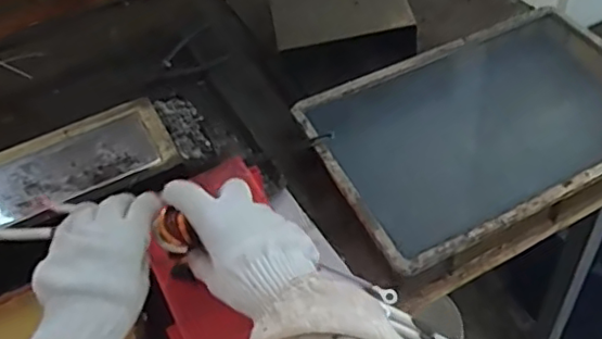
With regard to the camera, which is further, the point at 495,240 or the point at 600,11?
the point at 600,11

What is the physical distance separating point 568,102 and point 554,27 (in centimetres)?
13.4

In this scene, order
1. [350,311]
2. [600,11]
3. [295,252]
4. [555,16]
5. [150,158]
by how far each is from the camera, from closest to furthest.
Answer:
[350,311] → [295,252] → [150,158] → [555,16] → [600,11]

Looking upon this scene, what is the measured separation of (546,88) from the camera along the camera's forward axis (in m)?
0.868

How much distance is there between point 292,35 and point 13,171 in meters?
0.417

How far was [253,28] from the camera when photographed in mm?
1210

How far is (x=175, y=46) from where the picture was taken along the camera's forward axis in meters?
1.023

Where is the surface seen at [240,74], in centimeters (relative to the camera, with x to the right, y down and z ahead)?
(-9.2, -14.5, 97.3)

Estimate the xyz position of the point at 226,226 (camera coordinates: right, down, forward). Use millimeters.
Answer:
(-59, 45, 508)

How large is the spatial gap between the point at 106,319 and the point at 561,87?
26.56 inches

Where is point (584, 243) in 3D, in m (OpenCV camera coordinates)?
(0.490, 0.129, 1.062)

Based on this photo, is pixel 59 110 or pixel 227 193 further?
pixel 59 110

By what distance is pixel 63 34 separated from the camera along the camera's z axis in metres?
1.150

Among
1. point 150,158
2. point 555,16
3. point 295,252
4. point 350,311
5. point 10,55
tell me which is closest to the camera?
point 350,311

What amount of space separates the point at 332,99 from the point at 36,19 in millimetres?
629

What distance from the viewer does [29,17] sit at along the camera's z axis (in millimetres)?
1166

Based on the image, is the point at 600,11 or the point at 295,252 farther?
the point at 600,11

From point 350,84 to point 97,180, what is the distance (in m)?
0.349

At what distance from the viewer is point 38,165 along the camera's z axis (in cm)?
80.0

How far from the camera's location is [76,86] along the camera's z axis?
39.83 inches

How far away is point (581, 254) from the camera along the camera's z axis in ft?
3.507

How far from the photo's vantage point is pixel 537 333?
131.5 cm

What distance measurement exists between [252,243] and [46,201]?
37.4 cm
